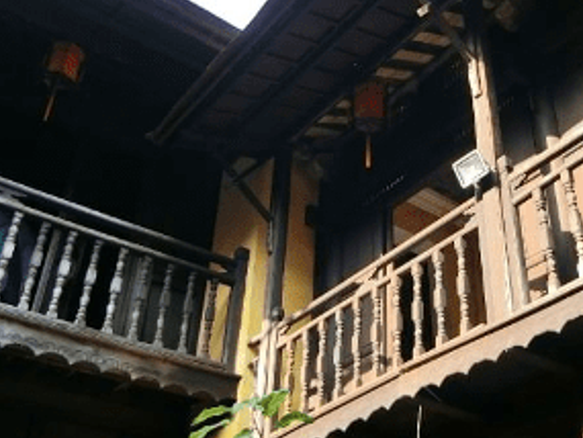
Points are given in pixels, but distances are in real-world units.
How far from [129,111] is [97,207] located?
1264mm

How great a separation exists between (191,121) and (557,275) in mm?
4824

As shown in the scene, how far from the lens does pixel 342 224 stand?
29.6 ft

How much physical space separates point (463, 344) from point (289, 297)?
3416mm

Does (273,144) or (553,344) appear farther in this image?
(273,144)

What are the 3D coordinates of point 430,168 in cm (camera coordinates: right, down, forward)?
(144, -52, 804)

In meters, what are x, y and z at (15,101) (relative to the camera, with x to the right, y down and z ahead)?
(-3.00, -1.32, 9.33)

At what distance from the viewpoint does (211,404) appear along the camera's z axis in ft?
26.2

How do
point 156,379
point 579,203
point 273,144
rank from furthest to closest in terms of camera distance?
point 273,144
point 156,379
point 579,203

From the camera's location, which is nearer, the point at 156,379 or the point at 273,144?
the point at 156,379

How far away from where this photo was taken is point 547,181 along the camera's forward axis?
5.11 m

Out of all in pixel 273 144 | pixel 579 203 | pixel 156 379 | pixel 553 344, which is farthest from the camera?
pixel 273 144

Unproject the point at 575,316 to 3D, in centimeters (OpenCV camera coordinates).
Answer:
(168, 58, 452)

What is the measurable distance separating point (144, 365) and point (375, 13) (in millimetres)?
3823

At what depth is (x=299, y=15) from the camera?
7.44 m

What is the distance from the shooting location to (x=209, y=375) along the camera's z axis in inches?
310

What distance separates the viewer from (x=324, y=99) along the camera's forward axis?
842 centimetres

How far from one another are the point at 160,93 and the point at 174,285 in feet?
8.16

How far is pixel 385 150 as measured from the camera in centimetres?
871

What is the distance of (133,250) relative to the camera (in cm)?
807

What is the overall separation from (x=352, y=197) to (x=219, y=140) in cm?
163

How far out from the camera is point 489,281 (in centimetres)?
540
